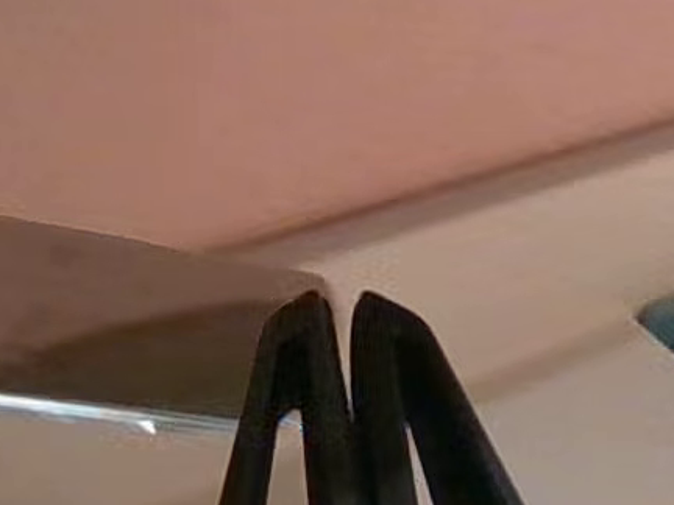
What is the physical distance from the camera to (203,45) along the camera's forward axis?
23.8cm

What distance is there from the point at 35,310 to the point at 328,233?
0.169 m

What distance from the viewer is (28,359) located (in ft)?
0.401

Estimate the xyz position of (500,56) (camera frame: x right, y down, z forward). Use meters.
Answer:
(0.044, -0.053, 0.295)

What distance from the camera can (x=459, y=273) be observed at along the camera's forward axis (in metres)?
0.323

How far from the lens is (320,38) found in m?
0.256

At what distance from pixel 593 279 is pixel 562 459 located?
0.065 meters

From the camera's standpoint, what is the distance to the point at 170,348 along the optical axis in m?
0.125

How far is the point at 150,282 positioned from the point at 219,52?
0.387 ft

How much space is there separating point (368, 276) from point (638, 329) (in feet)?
0.458

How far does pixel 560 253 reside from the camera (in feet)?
1.133

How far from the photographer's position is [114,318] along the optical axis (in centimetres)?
12.8

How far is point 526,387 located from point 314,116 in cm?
14.7

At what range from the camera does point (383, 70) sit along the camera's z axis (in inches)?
10.79

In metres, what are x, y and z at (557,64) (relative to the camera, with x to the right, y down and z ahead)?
(0.063, -0.054, 0.311)

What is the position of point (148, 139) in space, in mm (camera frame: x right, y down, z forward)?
(-45, -26, 243)

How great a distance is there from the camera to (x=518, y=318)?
1.160 ft
